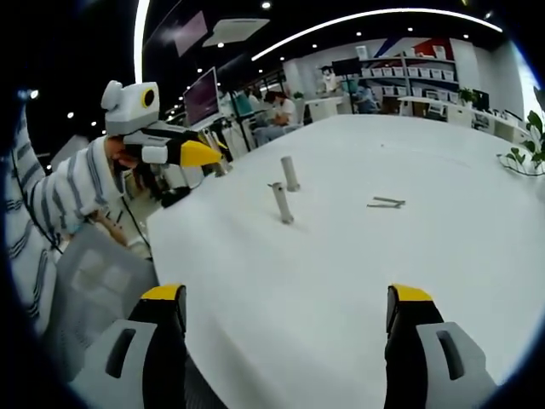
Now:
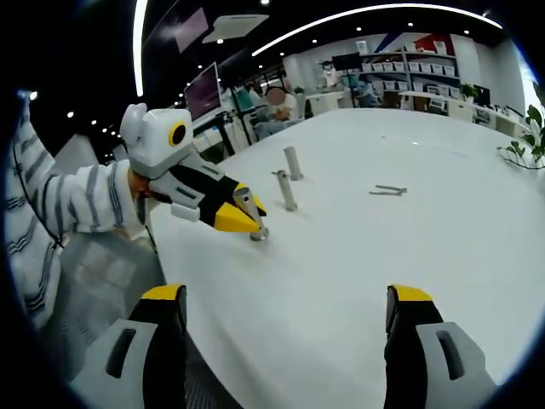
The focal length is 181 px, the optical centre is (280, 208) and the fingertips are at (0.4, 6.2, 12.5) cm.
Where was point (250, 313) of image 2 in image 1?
[247, 320]
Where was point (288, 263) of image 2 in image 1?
[285, 271]
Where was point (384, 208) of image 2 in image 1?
[382, 220]
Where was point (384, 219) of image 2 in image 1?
[382, 232]
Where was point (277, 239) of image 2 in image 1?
[274, 249]
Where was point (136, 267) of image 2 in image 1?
[132, 273]
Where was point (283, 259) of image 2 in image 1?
[280, 267]
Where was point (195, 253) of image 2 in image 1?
[192, 259]
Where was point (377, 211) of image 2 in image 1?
[375, 224]
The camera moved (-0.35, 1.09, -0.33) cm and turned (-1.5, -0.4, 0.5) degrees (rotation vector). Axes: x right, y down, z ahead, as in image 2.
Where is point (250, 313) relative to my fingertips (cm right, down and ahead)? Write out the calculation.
In image 1: (247, 320)
Lens distortion: too large to triangulate
Depth ≈ 15.4 cm
Right of the camera ≈ -3.0 cm
Down from the camera ≈ 10.4 cm
From the fingertips = (right, down, depth) - fingertips = (-3.0, 10.4, 15.4) - (0.4, 6.2, 12.5) = (-3.4, 4.2, 2.9) cm
Between the fingers? no
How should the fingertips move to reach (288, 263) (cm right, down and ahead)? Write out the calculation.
In image 1: (285, 271)
Lens distortion: too large to triangulate
Depth ≈ 19.5 cm
Right of the camera ≈ 0.8 cm
Down from the camera ≈ 6.2 cm
From the fingertips = (right, down, depth) - fingertips = (0.8, 6.2, 19.5) - (0.4, 6.2, 12.5) = (0.4, 0.0, 7.0) cm
Between the fingers? no
